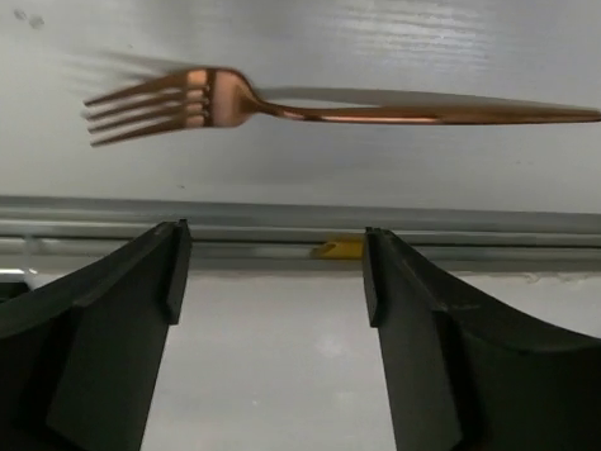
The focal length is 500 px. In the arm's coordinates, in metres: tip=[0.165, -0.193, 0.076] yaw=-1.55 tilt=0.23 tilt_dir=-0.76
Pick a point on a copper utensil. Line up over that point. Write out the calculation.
Copper utensil: at (214, 96)
Spot straight below the gripper: (252, 112)
Offset right in the image: about -0.014 m
Offset up in the image: about 0.008 m
Image right, in the arm's axes = (cos(yaw), sin(yaw)) = (cos(-1.55), sin(-1.55)) = (0.021, -1.000)
Image up, in the arm's axes = (-sin(yaw), cos(yaw)) = (1.000, 0.021)
Move = offset right * image right + offset up * image up = -0.014 * (0.021, -1.000) + 0.008 * (1.000, 0.021) = (0.008, 0.014) m
Target = tip + move = (0.165, -0.193) + (0.008, 0.014) = (0.173, -0.179) m
Length of the move = sqrt(0.008^2 + 0.014^2) = 0.016 m
Lined up before the move (within 0.02 m)? 0.016 < 0.02, so yes
